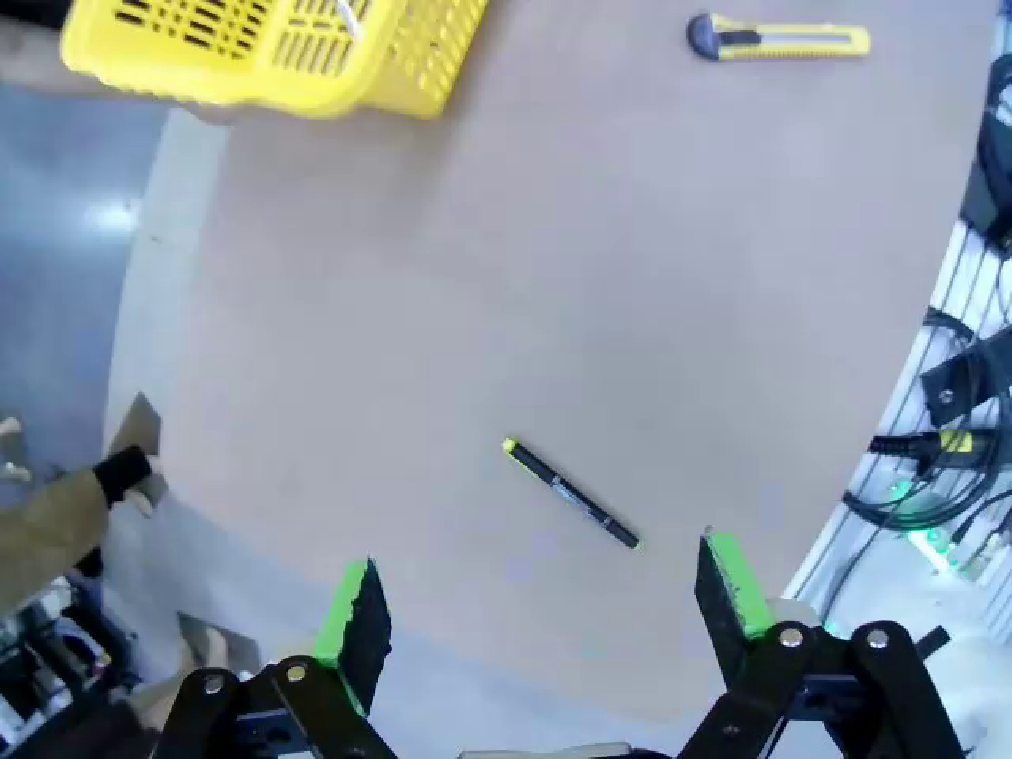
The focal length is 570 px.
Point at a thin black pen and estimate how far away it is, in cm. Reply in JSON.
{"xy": [570, 494], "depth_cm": 42.9}
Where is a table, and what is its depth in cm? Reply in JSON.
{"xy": [473, 285], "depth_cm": 42.4}
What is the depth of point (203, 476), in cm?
51.9
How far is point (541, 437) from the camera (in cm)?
43.6
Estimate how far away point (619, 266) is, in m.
0.399
